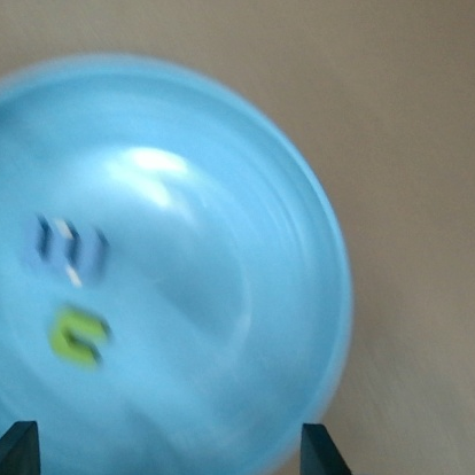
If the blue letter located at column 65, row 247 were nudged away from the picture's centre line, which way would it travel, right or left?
Left.
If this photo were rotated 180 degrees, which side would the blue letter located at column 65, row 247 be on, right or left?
Right.
